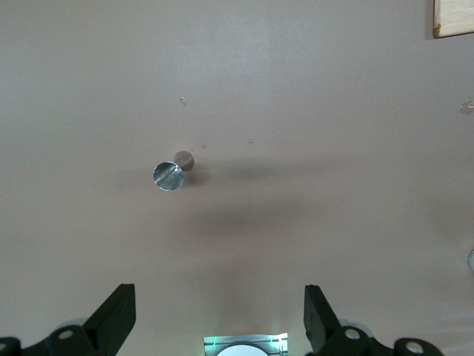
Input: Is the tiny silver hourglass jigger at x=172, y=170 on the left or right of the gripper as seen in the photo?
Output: Left
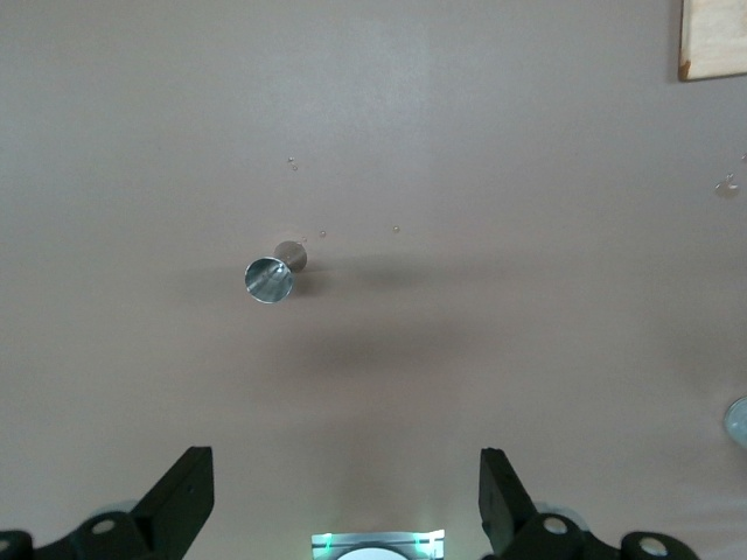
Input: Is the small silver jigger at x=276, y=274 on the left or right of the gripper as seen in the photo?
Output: Left
